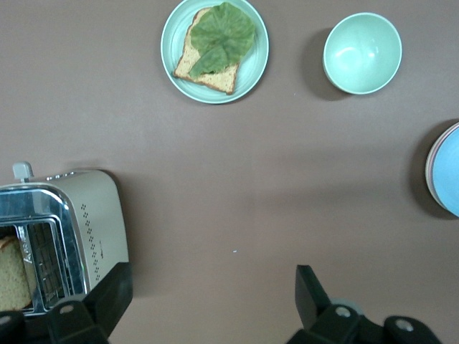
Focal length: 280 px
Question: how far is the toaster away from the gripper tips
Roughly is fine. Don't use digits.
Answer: Three hundred thirty-three millimetres.

